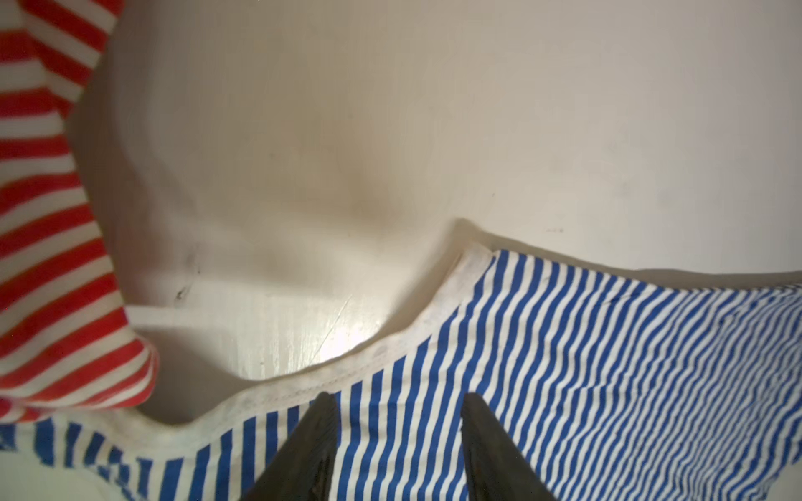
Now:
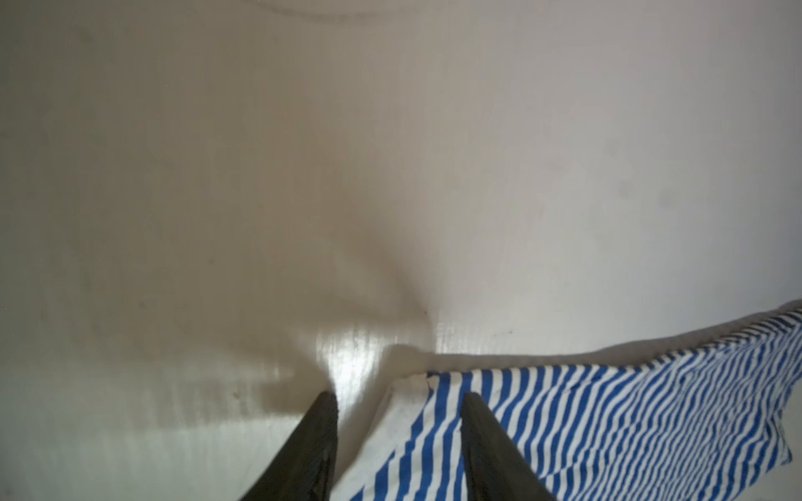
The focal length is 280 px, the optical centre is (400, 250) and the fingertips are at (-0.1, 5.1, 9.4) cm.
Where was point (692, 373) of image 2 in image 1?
[733, 316]
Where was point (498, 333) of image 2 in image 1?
[550, 229]
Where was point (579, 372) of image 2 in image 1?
[620, 284]
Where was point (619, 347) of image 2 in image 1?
[659, 271]
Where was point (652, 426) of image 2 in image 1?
[687, 367]
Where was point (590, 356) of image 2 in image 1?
[630, 273]
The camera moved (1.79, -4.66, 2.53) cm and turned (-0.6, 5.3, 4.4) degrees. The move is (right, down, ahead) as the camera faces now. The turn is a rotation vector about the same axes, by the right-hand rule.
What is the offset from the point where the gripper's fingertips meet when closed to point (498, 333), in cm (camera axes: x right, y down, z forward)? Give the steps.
Same point in image 1: (550, 229)
Lens distortion: small
Without the rotation = (550, 229) rotated by (0.6, -5.3, -4.4) degrees = (516, 217)
Disparity in y = 217 − 333 = -116 px
Pixels from centre = 217 − 250 = -33 px
Depth = (focal length × move down − pixels from centre × move ahead) ÷ disparity = (280 × (-4.66) − (-33) × 2.53) ÷ (-116) = (-1304.8 − (-83.49)) ÷ (-116) = -1221.31 ÷ (-116) = 10.5 cm
Right of the camera ≈ 3.7 cm
Down from the camera ≈ 2.9 cm
Offset = (right, down, depth) − fingertips = (3.7, 2.9, 10.5) − (-0.1, 5.1, 9.4) = (3.8, -2.2, 1.1) cm
Is that point where the fingertips would close? no
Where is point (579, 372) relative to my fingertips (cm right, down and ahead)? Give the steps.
Same point in image 1: (620, 284)
Lens distortion: small
Without the rotation = (620, 284) rotated by (0.6, -5.3, -4.4) degrees = (582, 264)
Disparity in y = 264 − 372 = -108 px
Pixels from centre = 264 − 250 = 14 px
Depth = (focal length × move down − pixels from centre × move ahead) ÷ disparity = (280 × (-4.66) − 14 × 2.53) ÷ (-108) = (-1304.8 − 35.42) ÷ (-108) = -1340.22 ÷ (-108) = 12.4 cm
Right of the camera ≈ 8.0 cm
Down from the camera ≈ 5.1 cm
Offset = (right, down, depth) − fingertips = (8.0, 5.1, 12.4) − (-0.1, 5.1, 9.4) = (8.1, 0.0, 3.0) cm
Is that point where the fingertips would close? no
